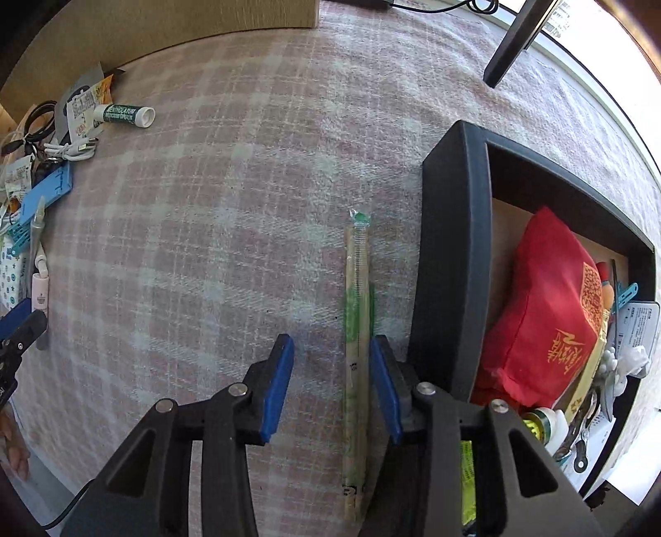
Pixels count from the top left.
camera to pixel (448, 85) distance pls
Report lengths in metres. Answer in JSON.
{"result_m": 0.131}
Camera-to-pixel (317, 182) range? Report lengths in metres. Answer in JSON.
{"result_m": 0.127}
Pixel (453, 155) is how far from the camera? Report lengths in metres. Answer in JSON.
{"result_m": 0.091}
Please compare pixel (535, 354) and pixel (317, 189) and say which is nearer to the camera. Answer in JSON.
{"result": "pixel (535, 354)"}
